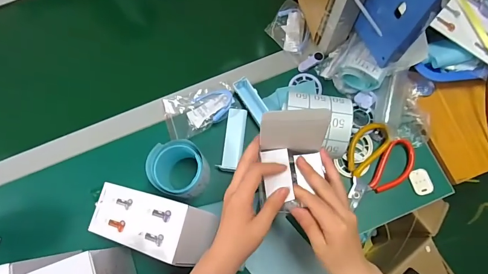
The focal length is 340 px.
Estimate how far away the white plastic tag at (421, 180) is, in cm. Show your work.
Edges: (415, 169), (426, 194)
Actual span ≈ 4.4 cm
Span in pixels = √((426 − 415)² + (194 − 169)²) = 27 px
Depth = focal length × actual span / span in pixels = 340 × 4.4 / 27 = 55.4 cm
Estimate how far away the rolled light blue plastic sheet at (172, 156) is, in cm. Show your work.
Edges: (145, 169), (210, 169)
Actual span ≈ 9.8 cm
Span in pixels = 210 − 145 = 65 px
Depth = focal length × actual span / span in pixels = 340 × 9.8 / 65 = 51.3 cm
